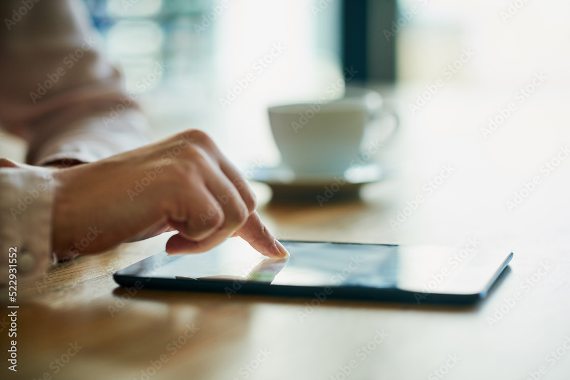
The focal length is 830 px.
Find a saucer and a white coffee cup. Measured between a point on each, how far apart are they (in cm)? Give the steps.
Saucer: pixel (318, 182), depth ~ 79.9 cm
White coffee cup: pixel (325, 131), depth ~ 82.5 cm
Difference in the image plane ~ 5.2 cm
Depth difference = 82.5 - 79.9 = 2.6 cm
Total distance = sqrt(difference in the image plane**2 + depth difference**2) = sqrt(5.2**2 + 2.6**2) = 5.8 cm
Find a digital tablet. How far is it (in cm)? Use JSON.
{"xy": [327, 272], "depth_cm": 51.6}
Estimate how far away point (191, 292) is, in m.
0.510
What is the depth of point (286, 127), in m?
0.836
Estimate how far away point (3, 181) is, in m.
0.516
